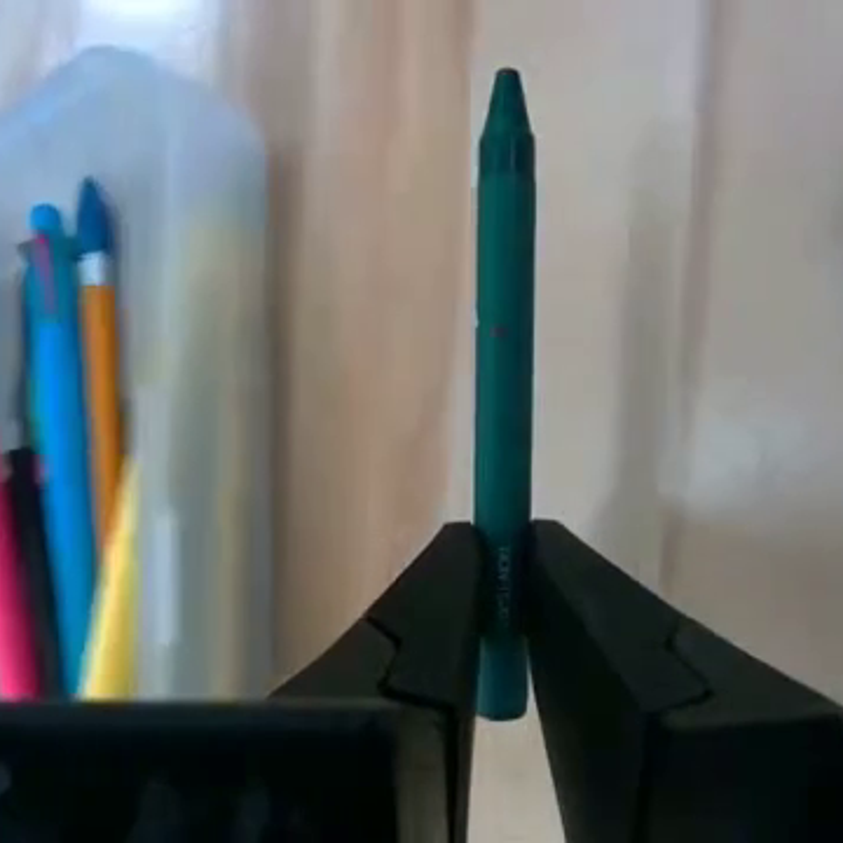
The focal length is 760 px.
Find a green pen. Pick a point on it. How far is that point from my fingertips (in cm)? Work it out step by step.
Where the fingertips would meet: at (508, 561), depth ≈ 11.0 cm
Green pen: at (509, 186), depth ≈ 9.4 cm
Ahead = object depth - fingertip depth = 9.4 - 11.0 = -1.6 cm
Right of the fingertips ≈ -0.1 cm
Down from the fingertips ≈ -4.9 cm
Distance = √(ahead² + right² + down²) = √((-1.6)² + (-0.1)² + (-4.9)²) = 5.2 cm
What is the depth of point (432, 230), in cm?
14.6
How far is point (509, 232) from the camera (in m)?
0.094
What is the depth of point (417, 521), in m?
0.147
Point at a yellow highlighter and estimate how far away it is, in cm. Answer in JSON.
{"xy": [113, 628], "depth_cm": 15.8}
